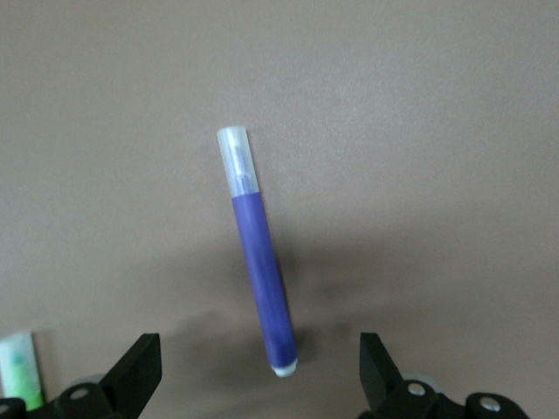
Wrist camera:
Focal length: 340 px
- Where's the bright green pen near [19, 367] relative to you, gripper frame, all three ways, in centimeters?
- Left: 13.5 centimetres, down: 2.6 centimetres and forward: 2.0 centimetres.
